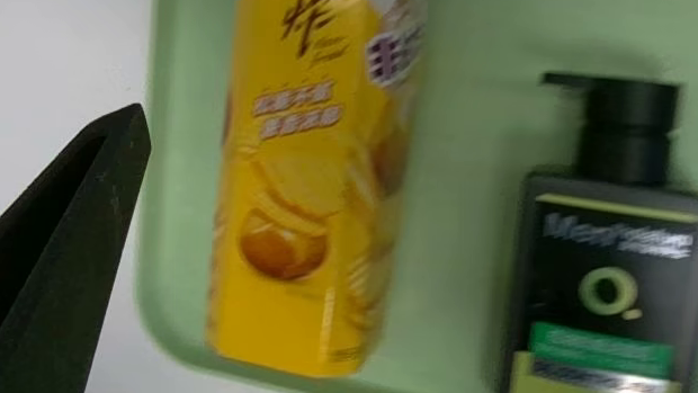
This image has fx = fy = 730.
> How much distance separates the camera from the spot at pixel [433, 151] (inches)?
11.5
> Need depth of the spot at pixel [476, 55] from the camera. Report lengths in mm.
283
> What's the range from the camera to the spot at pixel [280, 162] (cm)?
24.9
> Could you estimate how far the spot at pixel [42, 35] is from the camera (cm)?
35.3
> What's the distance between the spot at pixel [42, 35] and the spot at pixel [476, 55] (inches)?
8.3
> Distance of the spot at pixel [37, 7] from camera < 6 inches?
no
